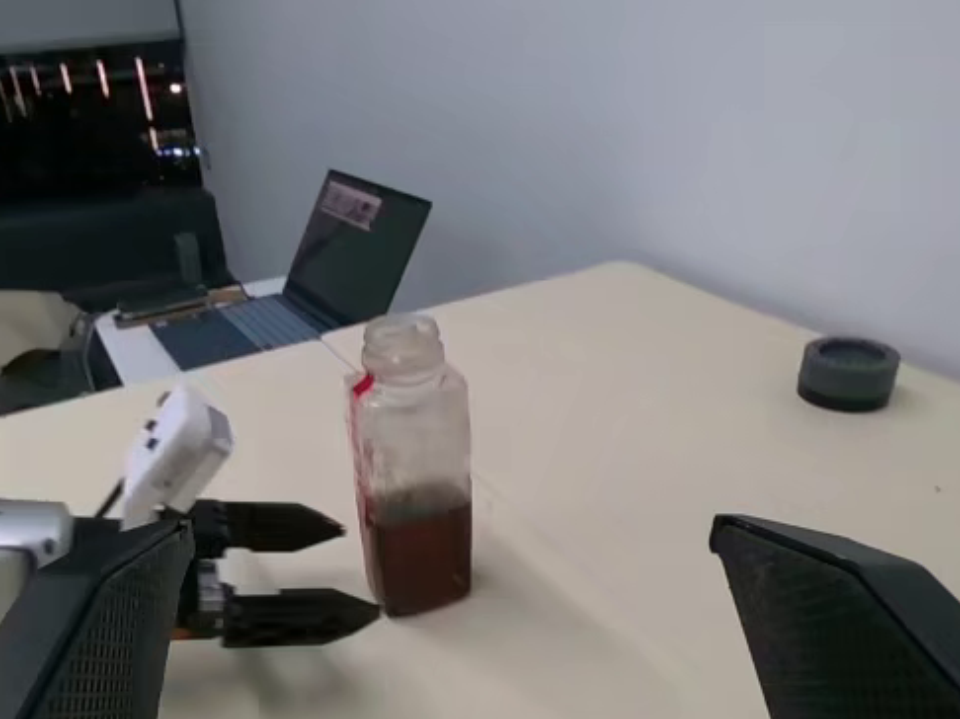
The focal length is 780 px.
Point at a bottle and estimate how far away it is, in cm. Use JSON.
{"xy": [409, 399], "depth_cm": 35.8}
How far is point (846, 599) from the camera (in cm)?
7.6
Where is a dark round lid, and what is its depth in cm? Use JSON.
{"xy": [848, 372], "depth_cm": 55.1}
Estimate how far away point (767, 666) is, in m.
0.09
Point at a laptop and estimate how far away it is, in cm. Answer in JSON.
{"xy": [360, 238], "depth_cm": 111.9}
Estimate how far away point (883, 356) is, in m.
0.57
